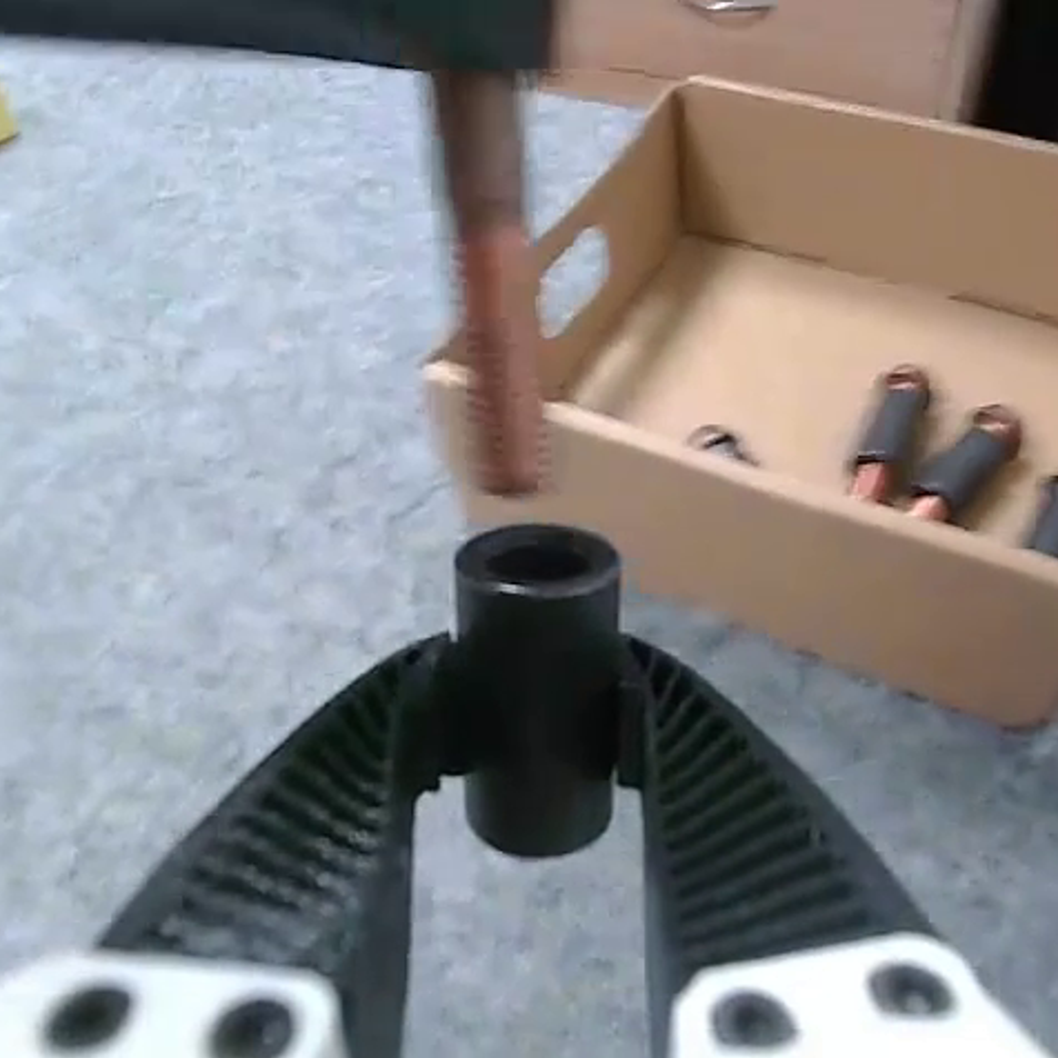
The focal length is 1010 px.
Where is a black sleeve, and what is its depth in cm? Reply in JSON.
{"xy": [539, 743], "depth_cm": 12.5}
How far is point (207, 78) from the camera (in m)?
0.575
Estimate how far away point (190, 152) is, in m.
0.522
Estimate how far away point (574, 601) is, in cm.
12.0
